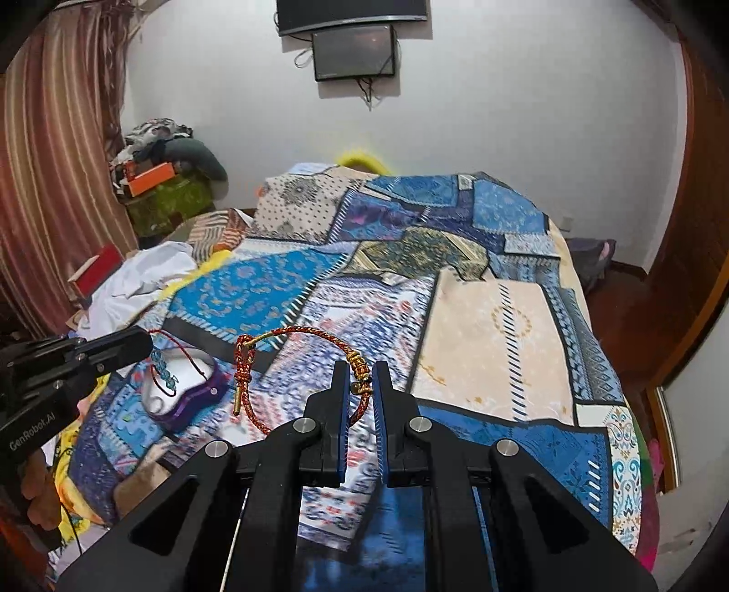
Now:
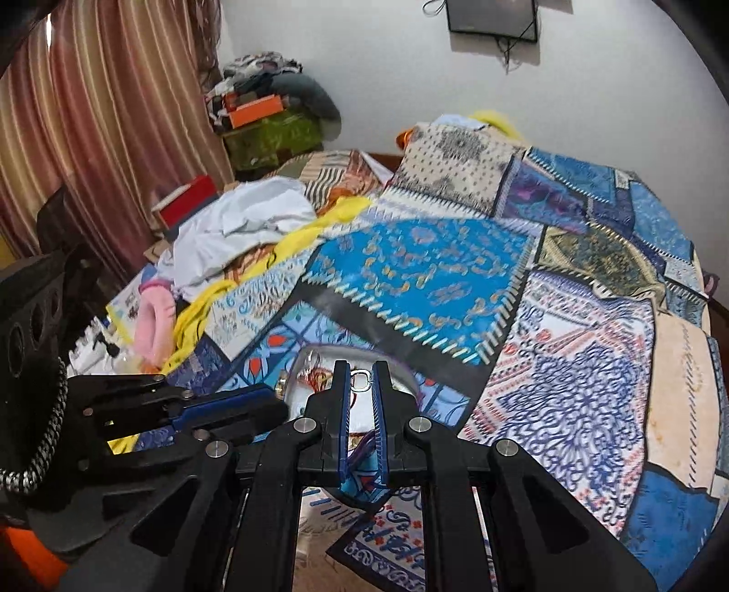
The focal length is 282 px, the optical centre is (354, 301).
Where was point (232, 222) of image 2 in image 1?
[132, 285]
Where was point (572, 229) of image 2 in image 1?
[386, 238]
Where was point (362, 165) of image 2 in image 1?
[239, 221]
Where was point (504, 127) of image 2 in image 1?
[370, 161]
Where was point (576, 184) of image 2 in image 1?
[414, 198]
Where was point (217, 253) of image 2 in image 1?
[122, 313]
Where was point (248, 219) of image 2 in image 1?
[144, 281]
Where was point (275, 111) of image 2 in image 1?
[168, 177]
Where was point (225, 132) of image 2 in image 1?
[127, 200]
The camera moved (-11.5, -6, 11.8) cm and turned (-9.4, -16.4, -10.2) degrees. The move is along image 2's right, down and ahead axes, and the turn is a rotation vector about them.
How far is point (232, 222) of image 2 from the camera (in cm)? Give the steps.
Same point in image 1: (132, 285)
Lens distortion: too large to triangulate
Estimated depth ≈ 67.9 cm
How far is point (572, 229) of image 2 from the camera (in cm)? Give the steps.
Same point in image 1: (386, 238)
Lens distortion: too large to triangulate
Estimated depth ≈ 33.4 cm
